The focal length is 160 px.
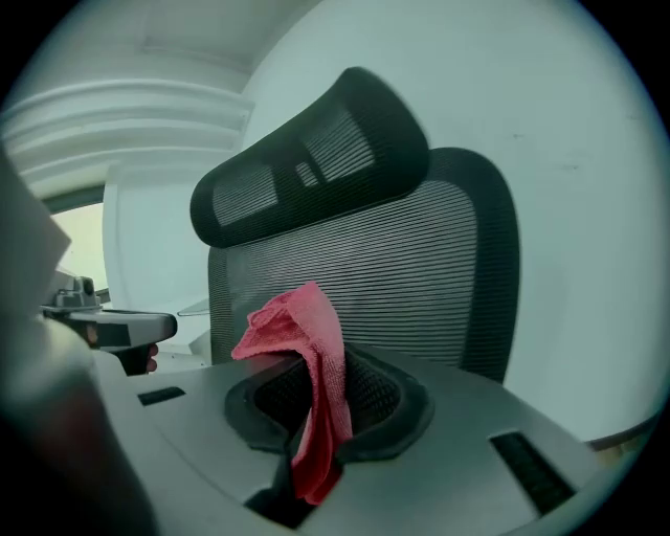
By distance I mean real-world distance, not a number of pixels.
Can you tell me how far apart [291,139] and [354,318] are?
244 mm

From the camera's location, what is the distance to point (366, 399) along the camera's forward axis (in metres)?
0.071

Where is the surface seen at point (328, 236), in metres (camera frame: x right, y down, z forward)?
(-0.009, -0.037, 0.194)

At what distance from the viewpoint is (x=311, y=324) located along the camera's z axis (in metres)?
0.092

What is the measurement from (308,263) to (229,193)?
0.182 metres

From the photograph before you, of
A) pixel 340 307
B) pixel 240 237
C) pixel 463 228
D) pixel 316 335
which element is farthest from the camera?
pixel 240 237

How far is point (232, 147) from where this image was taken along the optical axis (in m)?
1.094

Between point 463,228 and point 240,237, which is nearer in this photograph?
point 463,228

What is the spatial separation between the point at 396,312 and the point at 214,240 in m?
0.316

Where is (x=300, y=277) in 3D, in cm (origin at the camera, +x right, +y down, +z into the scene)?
(-4.7, 1.7, 21.3)

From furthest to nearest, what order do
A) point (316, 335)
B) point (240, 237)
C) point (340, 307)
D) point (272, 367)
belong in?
point (240, 237), point (340, 307), point (316, 335), point (272, 367)

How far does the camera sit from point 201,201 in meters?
0.220

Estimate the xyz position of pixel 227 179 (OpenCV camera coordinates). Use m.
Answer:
(-0.185, -0.148, 0.222)

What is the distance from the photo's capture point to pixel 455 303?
0.446ft

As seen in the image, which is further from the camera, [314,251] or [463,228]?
[314,251]

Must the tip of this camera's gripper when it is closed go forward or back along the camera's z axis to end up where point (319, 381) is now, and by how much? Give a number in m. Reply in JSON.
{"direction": "back", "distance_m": 0.022}

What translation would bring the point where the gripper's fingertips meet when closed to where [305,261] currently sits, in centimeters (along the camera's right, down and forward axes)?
(-3.4, -5.9, 10.5)

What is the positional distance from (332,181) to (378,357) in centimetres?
16.9

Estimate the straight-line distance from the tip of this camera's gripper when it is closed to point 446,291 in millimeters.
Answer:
128

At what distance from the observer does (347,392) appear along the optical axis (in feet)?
0.292

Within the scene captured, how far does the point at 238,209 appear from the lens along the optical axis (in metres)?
0.224

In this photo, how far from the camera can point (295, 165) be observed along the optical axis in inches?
6.82

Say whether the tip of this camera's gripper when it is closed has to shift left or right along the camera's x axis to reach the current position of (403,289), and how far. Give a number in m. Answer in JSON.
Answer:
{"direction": "right", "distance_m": 0.080}

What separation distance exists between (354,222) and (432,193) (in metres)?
0.095

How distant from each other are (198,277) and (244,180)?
111.1 centimetres

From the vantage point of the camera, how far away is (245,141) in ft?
3.001

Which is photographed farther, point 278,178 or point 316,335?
point 278,178
